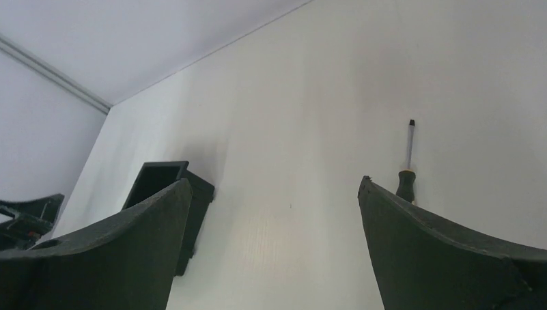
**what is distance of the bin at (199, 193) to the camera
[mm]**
Close to 452 mm.

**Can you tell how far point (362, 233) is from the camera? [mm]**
312 mm, roughly.

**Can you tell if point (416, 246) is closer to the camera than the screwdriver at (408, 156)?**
Yes.

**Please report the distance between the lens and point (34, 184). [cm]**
79.2 cm from the camera.

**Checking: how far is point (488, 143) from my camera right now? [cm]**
Close to 28.5 cm.

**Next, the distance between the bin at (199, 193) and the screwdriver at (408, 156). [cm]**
Best guess: 29.9 cm.

